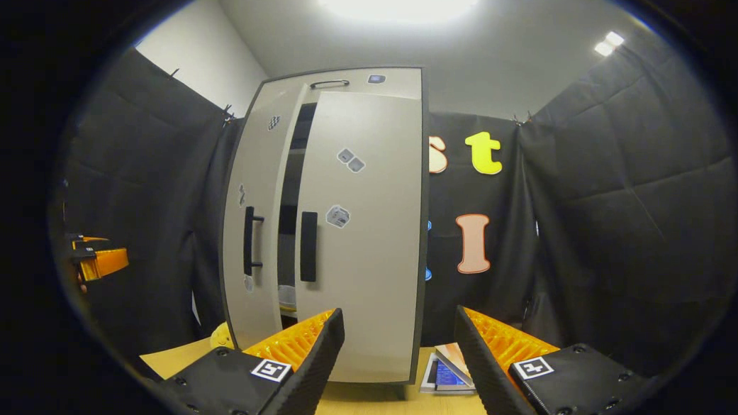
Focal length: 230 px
[request] Depth of the spot at pixel (322, 131) from the viewer? Round it.
[reply] The distance between the lens and the spot at pixel (322, 131) is 48 cm.
[request] Please report the distance between the lens and the shoe cabinet at (361, 240). Round it.
[reply] The camera is separated from the shoe cabinet at (361, 240) by 45 cm.
[request] Camera distance of the spot at pixel (399, 375)? Round it.
[reply] From the viewpoint of this photo, the spot at pixel (399, 375) is 39 cm away.
[request] Is the spot at pixel (504, 205) nearer to the point the photo was taken from than the spot at pixel (407, 343)?
[reply] no
[request] How far are the spot at pixel (589, 177) and the shoe cabinet at (361, 240) from each other? Round it.
[reply] The straight-line distance between the spot at pixel (589, 177) and the shoe cabinet at (361, 240) is 83 cm.
[request] Find out if the spot at pixel (420, 198) is farther than 30 cm from the camera
[reply] yes
[request] what is distance of the spot at pixel (589, 177) to the camera
Round it.
[reply] The spot at pixel (589, 177) lies at roughly 52 cm from the camera.
[request] Between the spot at pixel (399, 375) and the spot at pixel (322, 131), what's the distance? Round it.
[reply] Straight-line distance, the spot at pixel (399, 375) to the spot at pixel (322, 131): 67 cm.
